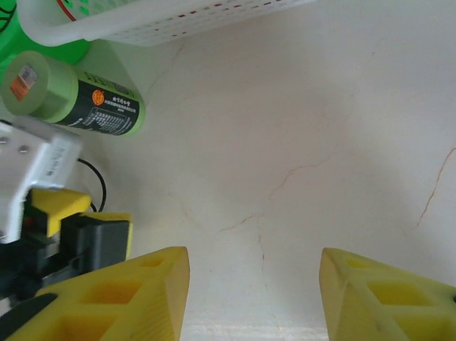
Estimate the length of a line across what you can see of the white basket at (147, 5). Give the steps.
Actual size ≈ 22.2 cm
Opposite edges: (18, 5), (298, 5)
Size in the image = 298 - 18 = 280 px
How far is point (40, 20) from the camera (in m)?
0.233
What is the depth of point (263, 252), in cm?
26.2
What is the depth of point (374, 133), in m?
0.242
